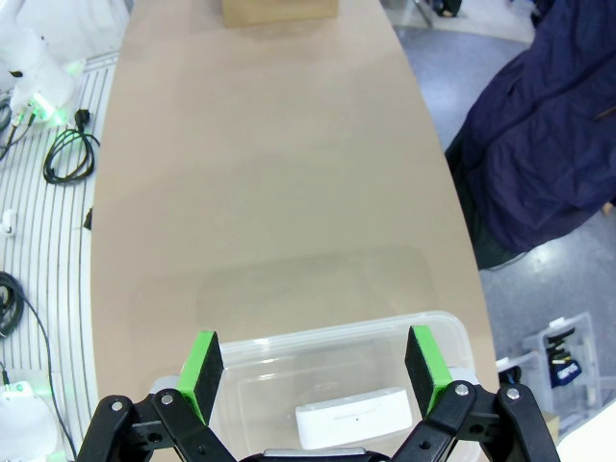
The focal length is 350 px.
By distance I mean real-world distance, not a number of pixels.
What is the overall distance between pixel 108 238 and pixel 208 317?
209 mm

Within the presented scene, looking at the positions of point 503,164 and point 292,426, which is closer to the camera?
point 292,426

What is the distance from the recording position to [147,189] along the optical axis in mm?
519

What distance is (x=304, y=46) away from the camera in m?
0.62

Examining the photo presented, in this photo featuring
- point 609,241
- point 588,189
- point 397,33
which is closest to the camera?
point 588,189

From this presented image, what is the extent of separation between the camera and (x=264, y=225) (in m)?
0.51

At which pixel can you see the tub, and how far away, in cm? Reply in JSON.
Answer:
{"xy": [241, 370], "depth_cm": 44.6}

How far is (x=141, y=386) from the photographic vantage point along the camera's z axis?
43.0 cm

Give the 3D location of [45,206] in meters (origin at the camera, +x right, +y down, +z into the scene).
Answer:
(-0.599, -0.072, 0.644)

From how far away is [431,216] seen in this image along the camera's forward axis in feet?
1.72

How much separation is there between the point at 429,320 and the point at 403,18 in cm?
224.8

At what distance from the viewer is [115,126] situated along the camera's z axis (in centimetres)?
55.5

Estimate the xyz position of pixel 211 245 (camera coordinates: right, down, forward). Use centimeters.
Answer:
(-13.9, 1.1, 49.6)

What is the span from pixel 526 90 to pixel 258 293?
21.35 inches

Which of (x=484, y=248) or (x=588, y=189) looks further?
(x=484, y=248)

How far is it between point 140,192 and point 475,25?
2565 mm

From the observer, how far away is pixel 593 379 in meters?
1.19

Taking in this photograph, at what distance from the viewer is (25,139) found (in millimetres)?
694
